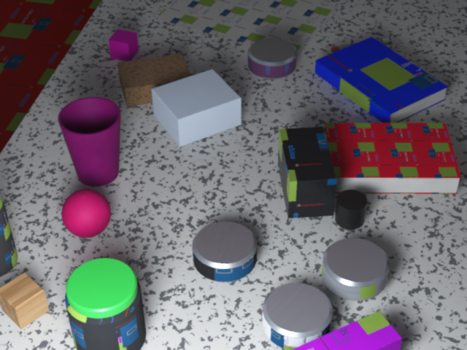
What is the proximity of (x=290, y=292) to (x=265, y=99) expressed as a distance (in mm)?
448

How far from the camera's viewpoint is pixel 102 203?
1112mm

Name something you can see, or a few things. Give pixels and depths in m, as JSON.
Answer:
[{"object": "can", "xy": [224, 251], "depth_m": 1.072}, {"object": "box", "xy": [149, 76], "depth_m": 1.365}]

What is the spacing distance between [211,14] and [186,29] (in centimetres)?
7.1

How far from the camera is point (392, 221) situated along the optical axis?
1.16 m

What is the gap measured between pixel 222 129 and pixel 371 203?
27.3cm

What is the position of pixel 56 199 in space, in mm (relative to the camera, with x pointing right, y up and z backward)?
(-256, -35, -1199)

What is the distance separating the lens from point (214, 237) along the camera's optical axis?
42.96 inches

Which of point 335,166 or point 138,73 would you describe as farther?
point 138,73

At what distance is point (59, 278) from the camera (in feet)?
3.56

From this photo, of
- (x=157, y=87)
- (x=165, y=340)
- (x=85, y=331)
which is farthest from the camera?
(x=157, y=87)

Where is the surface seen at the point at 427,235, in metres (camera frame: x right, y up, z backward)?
(0.268, -0.083, -1.140)

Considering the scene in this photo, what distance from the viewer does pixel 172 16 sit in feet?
5.18

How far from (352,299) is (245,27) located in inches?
26.52

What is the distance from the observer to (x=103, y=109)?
3.964 feet

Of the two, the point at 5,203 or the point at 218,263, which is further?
the point at 5,203

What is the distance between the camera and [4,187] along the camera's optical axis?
122.0 centimetres

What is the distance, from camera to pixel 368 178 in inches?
46.70
